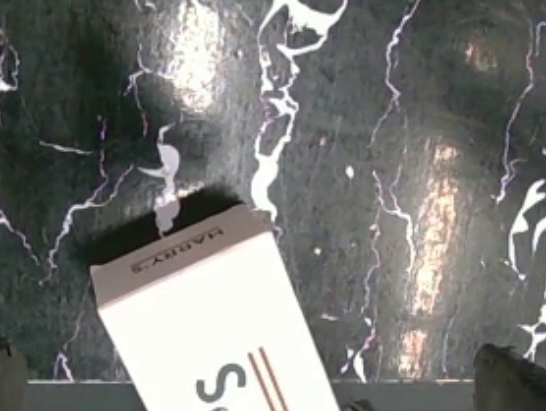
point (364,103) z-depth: 0.264 m
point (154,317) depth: 0.224 m
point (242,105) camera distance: 0.252 m
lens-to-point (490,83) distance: 0.276 m
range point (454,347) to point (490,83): 0.102 m
